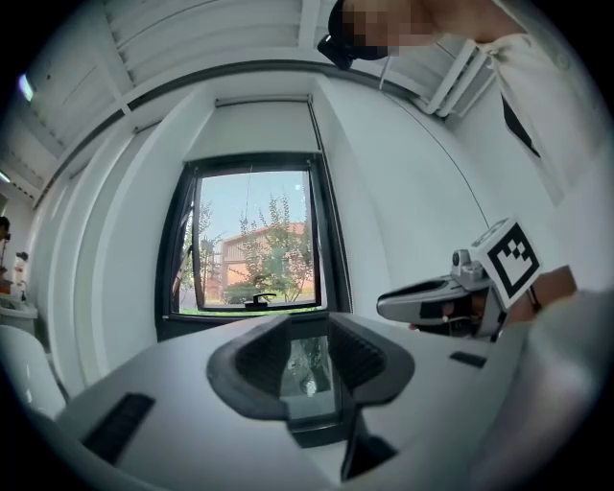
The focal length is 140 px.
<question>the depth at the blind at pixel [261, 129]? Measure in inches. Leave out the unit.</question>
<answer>27.0</answer>
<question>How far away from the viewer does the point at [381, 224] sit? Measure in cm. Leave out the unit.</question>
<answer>38.3</answer>
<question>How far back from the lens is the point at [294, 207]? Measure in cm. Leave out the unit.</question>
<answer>77.5</answer>
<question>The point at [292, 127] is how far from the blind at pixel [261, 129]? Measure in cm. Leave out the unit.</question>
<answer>18.2</answer>
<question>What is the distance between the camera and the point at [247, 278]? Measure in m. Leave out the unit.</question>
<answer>0.700</answer>
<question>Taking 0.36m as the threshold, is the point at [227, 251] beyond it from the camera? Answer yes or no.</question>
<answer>Yes</answer>
